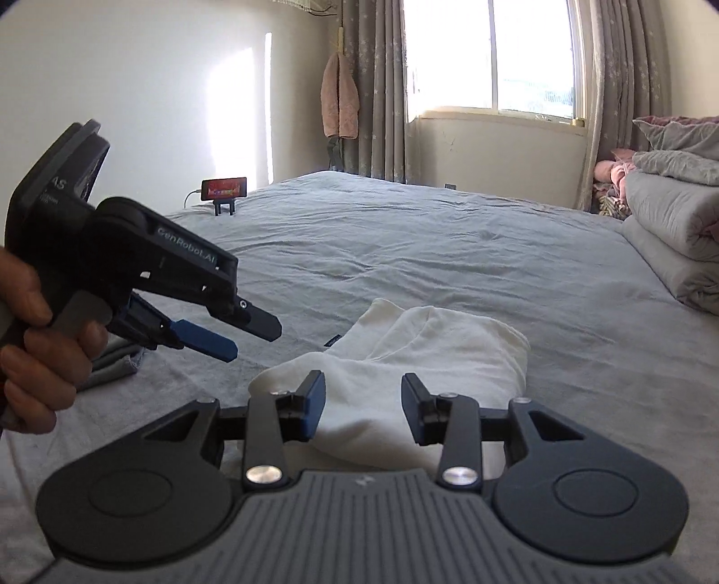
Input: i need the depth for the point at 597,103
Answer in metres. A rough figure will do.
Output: 1.45
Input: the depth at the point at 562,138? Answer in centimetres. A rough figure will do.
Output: 181
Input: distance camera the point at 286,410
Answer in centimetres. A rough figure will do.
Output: 9
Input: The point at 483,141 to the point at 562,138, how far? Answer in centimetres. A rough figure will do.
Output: 59
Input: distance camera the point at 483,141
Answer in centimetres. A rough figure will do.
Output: 213
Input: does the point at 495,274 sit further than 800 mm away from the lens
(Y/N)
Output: N
